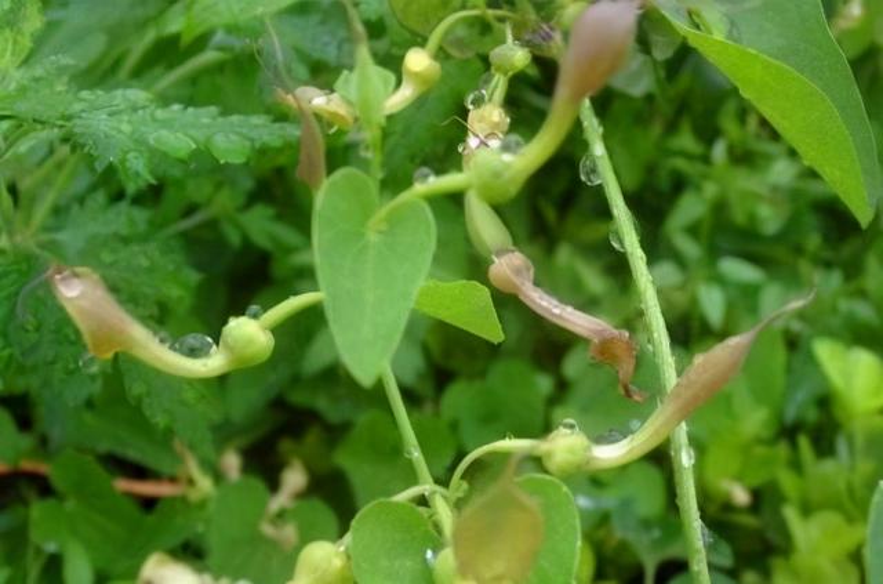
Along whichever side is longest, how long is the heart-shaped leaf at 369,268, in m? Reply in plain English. close to 0.02 m
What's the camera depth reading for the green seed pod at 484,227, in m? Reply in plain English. That's 0.27 m.
